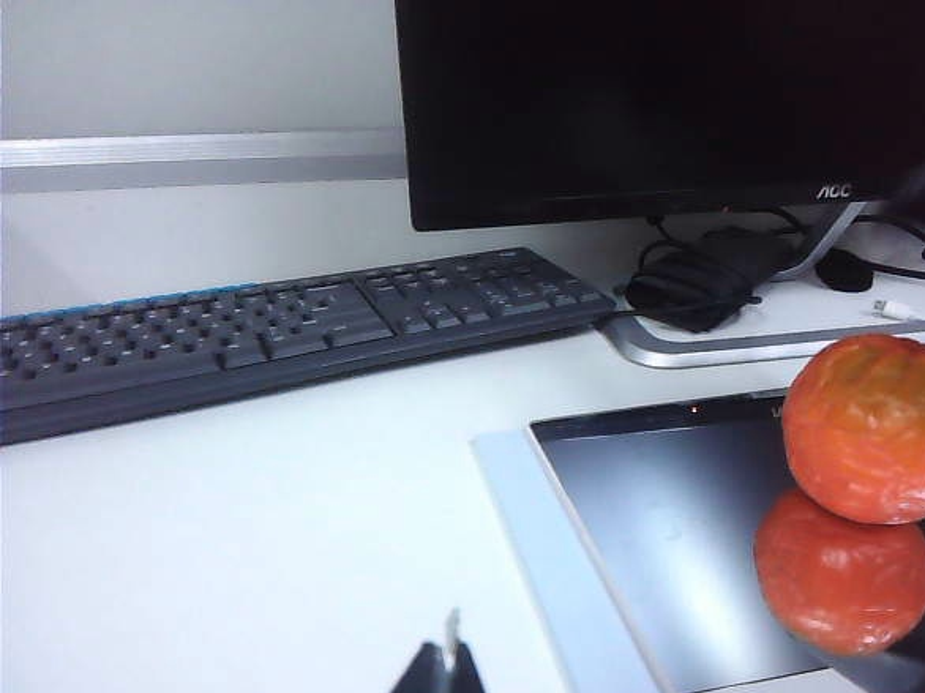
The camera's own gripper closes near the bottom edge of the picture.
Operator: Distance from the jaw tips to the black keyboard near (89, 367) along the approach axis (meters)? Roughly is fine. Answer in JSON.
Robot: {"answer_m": 0.27}
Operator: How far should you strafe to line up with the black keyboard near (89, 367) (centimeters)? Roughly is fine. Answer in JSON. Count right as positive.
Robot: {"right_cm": -22}
